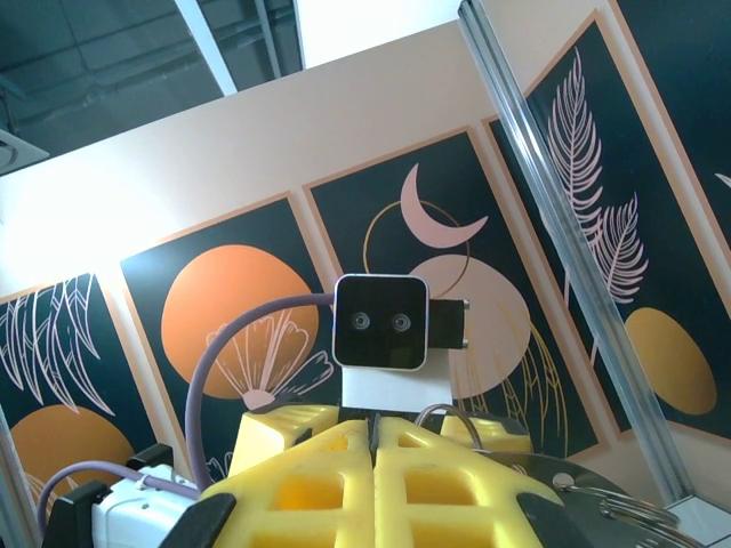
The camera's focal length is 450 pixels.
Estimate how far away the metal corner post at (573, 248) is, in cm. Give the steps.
Actual span ≈ 5.1 cm
Opposite edges: (559, 255), (587, 243)
Span in the image = √((587 - 559)² + (255 - 243)²) = 30 px
Distance from the camera = focal length × actual span / span in the image = 450 × 5.1 / 30 = 76.5 cm
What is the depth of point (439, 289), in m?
0.80
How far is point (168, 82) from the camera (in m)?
2.64
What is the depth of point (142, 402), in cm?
74.6
